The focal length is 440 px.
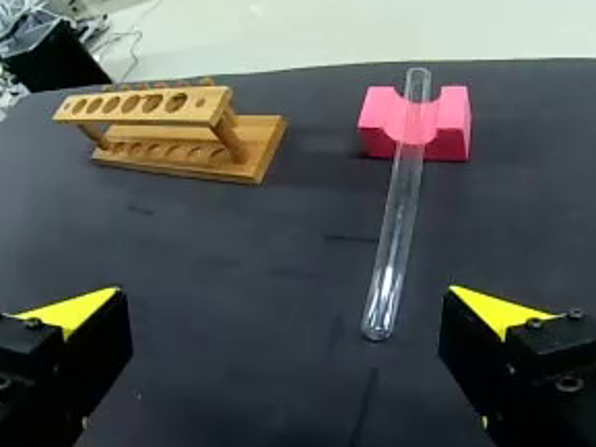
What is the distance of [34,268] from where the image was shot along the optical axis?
1.406 feet

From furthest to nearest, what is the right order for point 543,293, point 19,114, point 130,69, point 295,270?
point 130,69
point 19,114
point 295,270
point 543,293

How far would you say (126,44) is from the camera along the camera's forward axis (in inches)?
100.24

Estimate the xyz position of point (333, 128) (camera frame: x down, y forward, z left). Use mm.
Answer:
(-82, 370, -30)

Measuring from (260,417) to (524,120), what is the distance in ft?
0.942

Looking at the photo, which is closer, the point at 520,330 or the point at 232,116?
the point at 520,330

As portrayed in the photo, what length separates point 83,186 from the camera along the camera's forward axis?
1.539 ft

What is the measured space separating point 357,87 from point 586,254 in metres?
0.249

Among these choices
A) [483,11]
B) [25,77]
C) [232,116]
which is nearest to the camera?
[232,116]

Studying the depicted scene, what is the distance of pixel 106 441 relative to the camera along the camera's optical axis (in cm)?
29.2

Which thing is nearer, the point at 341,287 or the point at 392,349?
the point at 392,349

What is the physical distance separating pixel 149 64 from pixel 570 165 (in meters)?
2.397

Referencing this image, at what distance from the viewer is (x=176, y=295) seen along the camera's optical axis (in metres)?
0.342

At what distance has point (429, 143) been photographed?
30.0cm

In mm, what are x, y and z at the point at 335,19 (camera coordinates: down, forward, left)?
(-927, 1833, -173)

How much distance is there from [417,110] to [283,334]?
190 mm

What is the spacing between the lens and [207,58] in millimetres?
2045

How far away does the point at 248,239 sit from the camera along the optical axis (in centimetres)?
34.4

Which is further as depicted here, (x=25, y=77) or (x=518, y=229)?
(x=25, y=77)

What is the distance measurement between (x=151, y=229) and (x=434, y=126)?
0.262 meters

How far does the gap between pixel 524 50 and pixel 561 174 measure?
137.9 centimetres

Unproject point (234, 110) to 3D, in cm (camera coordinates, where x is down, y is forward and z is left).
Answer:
(-11.6, 43.5, 6.6)

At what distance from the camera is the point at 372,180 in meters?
0.328
